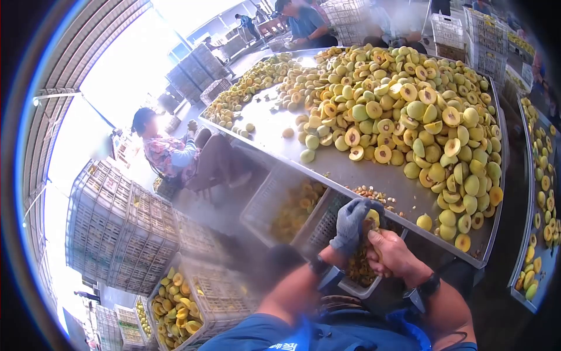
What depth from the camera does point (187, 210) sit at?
194.6 cm

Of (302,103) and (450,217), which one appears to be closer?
(450,217)

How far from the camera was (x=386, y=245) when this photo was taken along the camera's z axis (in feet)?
0.996

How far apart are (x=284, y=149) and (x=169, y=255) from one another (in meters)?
0.748

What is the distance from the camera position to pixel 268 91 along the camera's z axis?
1.258 meters

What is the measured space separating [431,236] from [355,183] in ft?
1.031

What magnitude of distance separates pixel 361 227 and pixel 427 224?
238mm

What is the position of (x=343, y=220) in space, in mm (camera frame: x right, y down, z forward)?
(103, 89, 373)

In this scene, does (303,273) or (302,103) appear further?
(302,103)

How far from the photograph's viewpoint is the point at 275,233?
1.023 meters

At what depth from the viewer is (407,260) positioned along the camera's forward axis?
0.273m

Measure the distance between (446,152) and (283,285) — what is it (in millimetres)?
554

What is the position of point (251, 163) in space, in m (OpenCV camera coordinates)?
(-0.371, -0.128, 1.459)

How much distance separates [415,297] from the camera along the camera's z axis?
22.8cm

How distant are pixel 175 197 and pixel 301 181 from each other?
1898 millimetres

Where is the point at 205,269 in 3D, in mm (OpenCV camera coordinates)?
(-416, 413, 675)

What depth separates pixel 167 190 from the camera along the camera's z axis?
2121 millimetres

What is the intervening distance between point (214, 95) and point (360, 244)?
238.6cm

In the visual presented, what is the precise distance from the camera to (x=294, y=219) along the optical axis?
0.955 meters

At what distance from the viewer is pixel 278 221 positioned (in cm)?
103.1
